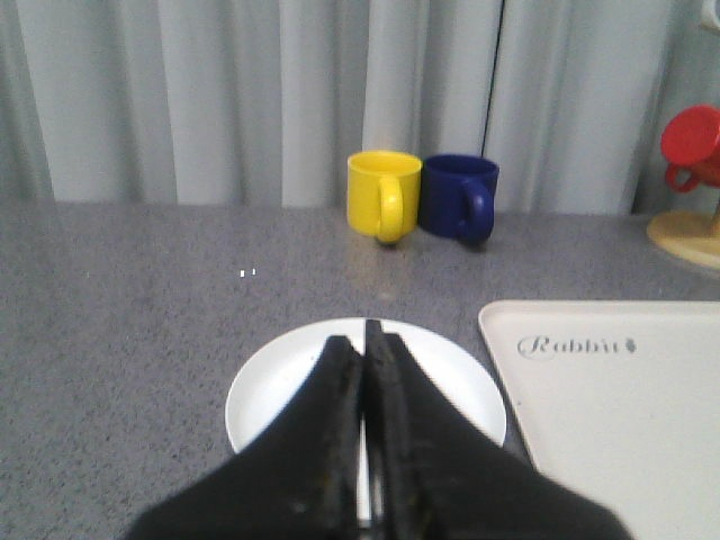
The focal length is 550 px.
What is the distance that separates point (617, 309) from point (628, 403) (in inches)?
4.76

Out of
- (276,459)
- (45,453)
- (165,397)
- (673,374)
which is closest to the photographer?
(276,459)

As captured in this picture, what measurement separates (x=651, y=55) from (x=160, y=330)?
0.602 metres

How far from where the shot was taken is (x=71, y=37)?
0.637 meters

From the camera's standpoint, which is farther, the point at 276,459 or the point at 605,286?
the point at 605,286

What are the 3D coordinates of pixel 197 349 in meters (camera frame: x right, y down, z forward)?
(-0.133, 0.085, 0.449)

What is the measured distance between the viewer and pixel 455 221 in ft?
2.085

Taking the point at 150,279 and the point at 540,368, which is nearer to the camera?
the point at 540,368

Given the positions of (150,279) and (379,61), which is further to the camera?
(379,61)

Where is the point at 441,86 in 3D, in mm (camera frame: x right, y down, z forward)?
(97, -191, 666)

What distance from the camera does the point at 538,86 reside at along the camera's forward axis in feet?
2.180

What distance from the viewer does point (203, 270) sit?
1.855ft

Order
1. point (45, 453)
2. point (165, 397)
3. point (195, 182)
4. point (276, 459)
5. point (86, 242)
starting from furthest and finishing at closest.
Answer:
point (195, 182) > point (86, 242) > point (165, 397) > point (45, 453) > point (276, 459)

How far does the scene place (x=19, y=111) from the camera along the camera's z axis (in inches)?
27.09

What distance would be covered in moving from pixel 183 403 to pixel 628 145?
1.943ft

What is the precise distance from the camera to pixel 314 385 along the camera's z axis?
0.097 m

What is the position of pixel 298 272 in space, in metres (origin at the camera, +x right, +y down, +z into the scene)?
(-0.064, 0.029, 0.566)

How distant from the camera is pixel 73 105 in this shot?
2.202ft

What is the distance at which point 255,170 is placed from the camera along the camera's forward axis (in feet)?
2.383

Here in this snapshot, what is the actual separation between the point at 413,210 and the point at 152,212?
327 mm

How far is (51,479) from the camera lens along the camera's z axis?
333 millimetres

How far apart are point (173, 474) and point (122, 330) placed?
171mm

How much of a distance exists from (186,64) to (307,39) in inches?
5.68
